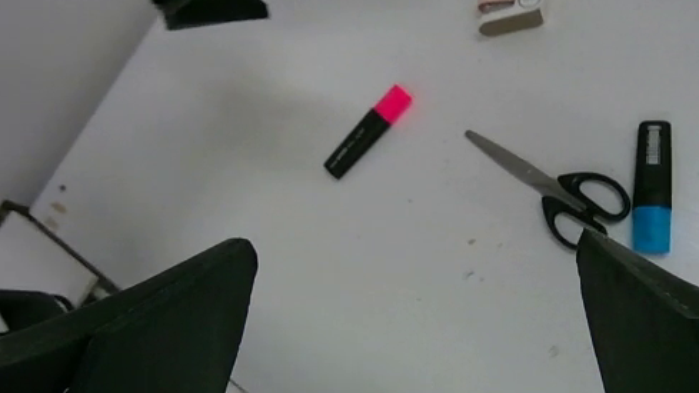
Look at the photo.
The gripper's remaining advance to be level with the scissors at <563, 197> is 194 mm.
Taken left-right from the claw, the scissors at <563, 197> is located 110 mm to the right.
